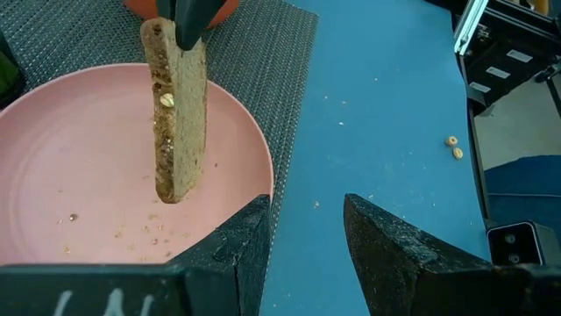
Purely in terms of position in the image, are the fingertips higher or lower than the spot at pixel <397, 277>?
The fingertips are higher in the image.
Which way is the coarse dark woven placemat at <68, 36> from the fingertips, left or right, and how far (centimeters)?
21.7 cm left, approximately.
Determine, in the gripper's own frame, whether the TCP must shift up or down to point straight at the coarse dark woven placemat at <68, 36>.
For pointing at the coarse dark woven placemat at <68, 36>, the required vertical shift in the gripper frame is up.
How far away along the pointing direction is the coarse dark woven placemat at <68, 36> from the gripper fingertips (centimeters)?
The coarse dark woven placemat at <68, 36> is 19.7 cm ahead.
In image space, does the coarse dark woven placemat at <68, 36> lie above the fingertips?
Yes.
